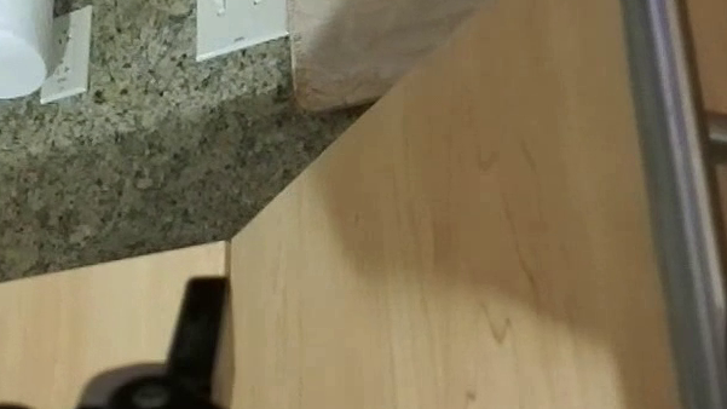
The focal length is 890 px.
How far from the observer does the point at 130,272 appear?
0.544m

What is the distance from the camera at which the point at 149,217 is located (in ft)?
3.058

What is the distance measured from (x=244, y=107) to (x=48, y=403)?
0.448 meters

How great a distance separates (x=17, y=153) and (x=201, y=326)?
101.1 centimetres

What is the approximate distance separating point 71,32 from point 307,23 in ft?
1.214

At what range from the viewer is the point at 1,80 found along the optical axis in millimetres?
950

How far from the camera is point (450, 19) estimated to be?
802mm

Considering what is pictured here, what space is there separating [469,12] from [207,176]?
316 mm

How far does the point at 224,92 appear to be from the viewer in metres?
0.938

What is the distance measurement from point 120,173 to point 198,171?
0.109 metres

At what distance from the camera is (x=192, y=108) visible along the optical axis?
37.45 inches

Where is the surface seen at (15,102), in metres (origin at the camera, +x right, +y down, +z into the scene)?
(-0.436, -0.128, 1.087)

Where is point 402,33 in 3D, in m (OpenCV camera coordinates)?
(0.035, -0.157, 0.819)

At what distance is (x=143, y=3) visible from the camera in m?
1.032

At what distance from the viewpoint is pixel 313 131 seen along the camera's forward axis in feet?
2.848

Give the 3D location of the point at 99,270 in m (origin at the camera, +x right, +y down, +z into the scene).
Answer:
(-0.168, 0.042, 0.556)

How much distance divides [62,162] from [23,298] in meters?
0.474

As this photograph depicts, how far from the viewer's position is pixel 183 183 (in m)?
0.927
